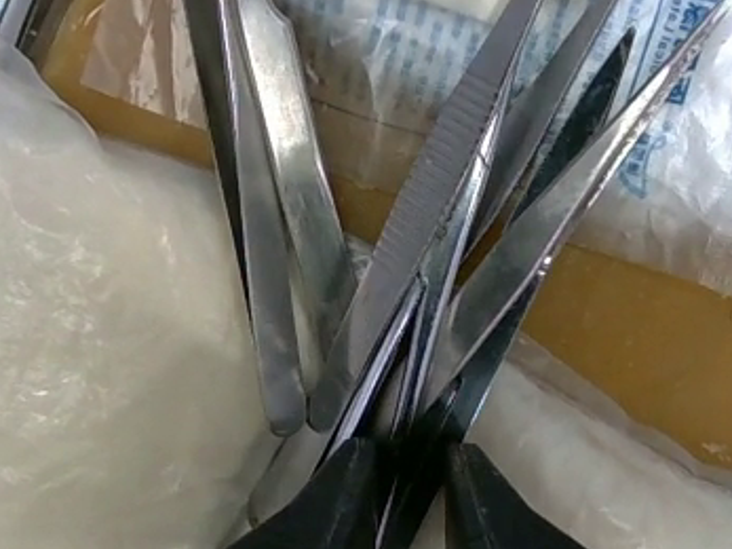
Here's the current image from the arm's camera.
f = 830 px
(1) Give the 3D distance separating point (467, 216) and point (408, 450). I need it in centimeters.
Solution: Roughly 4.3 centimeters.
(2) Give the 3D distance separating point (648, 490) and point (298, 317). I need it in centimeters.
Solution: Roughly 6.9 centimeters.
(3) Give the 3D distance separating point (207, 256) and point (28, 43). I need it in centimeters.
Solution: Roughly 4.9 centimeters.
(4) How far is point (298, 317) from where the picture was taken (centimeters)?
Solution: It's about 14.8 centimeters away.
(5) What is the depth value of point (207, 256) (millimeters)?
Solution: Maybe 146 millimeters.
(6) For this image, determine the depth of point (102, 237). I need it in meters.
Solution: Depth: 0.142 meters.
